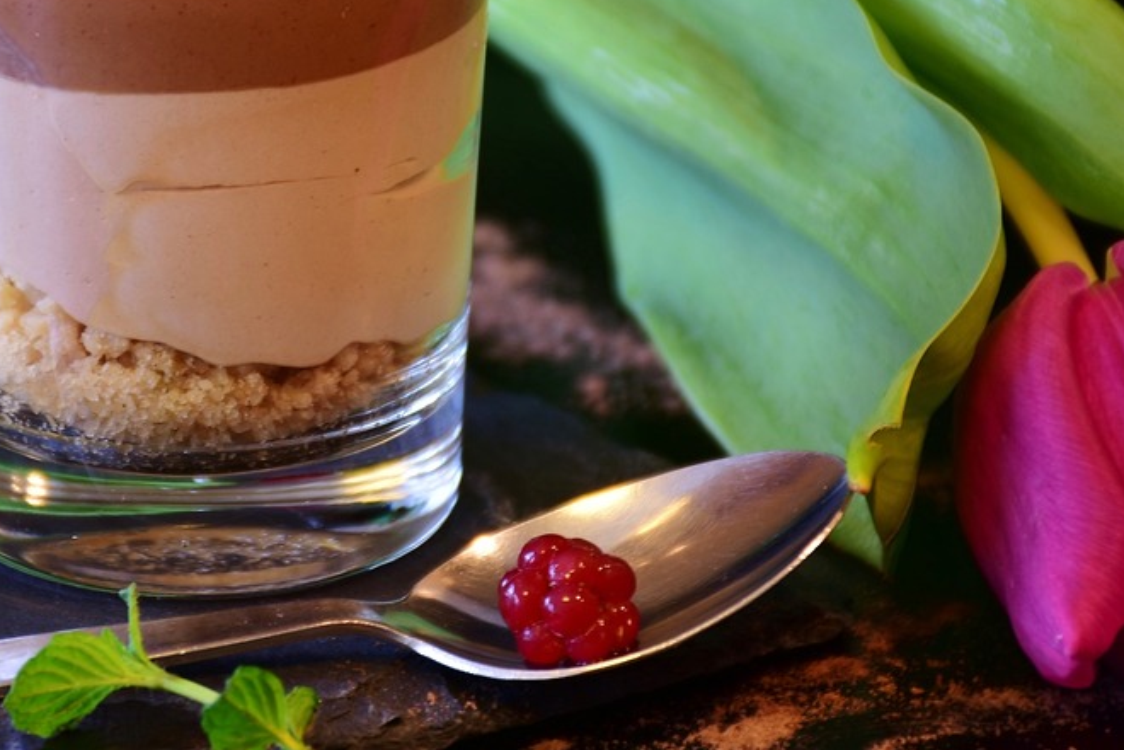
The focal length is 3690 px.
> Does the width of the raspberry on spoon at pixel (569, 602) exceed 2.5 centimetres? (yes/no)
no
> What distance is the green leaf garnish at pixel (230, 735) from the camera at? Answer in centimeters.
It's roughly 34 centimetres from the lens.
